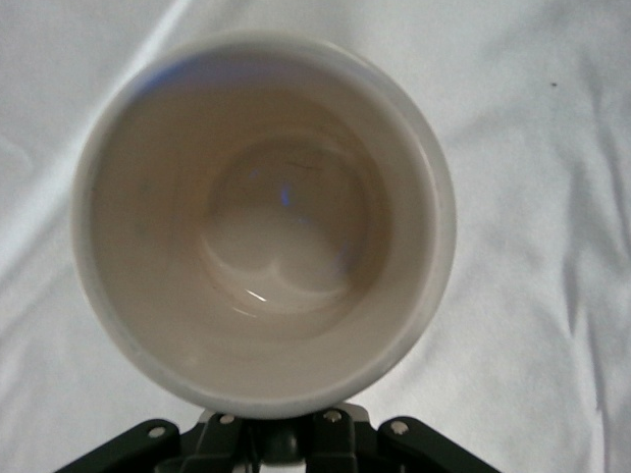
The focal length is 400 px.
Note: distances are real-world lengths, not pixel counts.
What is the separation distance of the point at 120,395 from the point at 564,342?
0.249 metres

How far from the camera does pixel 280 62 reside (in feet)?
0.363

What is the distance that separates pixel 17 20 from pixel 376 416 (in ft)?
0.958

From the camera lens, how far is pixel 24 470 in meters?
0.225

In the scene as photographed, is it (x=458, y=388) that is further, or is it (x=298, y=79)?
(x=458, y=388)

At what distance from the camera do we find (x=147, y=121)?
0.376ft

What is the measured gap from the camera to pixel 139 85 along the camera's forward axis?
0.343 ft

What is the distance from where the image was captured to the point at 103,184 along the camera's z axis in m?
0.108

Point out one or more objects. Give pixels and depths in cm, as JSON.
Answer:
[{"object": "mug", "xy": [263, 219], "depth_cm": 17.8}]

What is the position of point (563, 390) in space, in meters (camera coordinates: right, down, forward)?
(0.137, 0.085, 0.214)

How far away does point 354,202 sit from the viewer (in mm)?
178

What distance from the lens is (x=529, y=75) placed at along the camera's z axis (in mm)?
206

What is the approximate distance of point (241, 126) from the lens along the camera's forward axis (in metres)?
0.156

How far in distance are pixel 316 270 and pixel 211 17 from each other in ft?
0.481

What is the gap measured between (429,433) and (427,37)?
0.621ft

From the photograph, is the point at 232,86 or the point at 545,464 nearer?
the point at 232,86

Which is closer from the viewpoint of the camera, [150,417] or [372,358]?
[372,358]

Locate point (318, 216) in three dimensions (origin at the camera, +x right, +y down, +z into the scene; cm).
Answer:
(0.1, -0.9, 17.9)
